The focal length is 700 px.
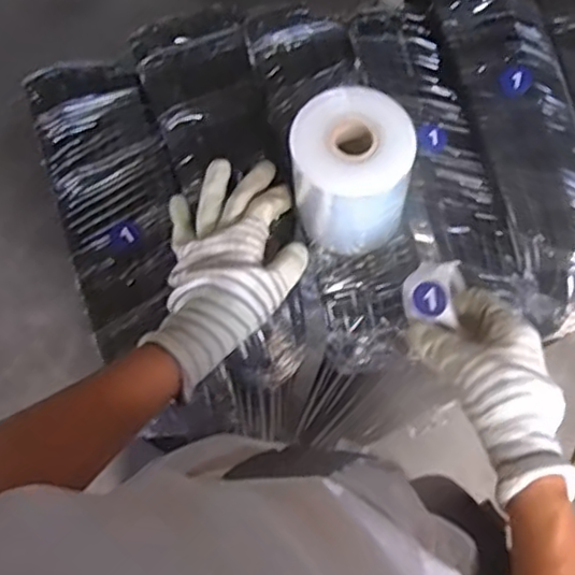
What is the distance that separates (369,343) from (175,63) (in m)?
0.289

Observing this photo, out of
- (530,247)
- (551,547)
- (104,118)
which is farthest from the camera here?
(104,118)

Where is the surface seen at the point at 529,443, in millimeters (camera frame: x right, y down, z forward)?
(138, 87, 392)

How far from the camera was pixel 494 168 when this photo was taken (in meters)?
0.536

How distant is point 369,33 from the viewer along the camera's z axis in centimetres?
60.5

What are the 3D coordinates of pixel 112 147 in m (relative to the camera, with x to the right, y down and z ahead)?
(-0.141, -0.117, 0.596)

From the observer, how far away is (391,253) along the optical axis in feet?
1.755

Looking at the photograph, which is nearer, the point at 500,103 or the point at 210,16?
the point at 500,103

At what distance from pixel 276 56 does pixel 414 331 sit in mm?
283

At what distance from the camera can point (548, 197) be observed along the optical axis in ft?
1.671

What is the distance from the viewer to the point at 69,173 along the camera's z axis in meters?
0.583

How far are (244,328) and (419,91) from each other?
25.3cm

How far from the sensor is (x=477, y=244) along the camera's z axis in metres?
0.524

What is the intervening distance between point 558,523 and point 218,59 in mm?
453

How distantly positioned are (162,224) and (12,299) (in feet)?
3.642

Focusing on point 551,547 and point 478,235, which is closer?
point 551,547

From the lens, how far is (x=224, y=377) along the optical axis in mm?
545

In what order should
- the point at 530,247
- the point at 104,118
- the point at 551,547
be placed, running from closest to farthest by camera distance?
1. the point at 551,547
2. the point at 530,247
3. the point at 104,118

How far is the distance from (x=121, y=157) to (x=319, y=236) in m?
0.184

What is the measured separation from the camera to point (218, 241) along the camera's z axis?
50.7 centimetres

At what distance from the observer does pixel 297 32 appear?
60.5 cm

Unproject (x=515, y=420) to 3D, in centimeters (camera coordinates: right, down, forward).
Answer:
(13.1, 7.5, 39.6)

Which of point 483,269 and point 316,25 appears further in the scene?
point 316,25
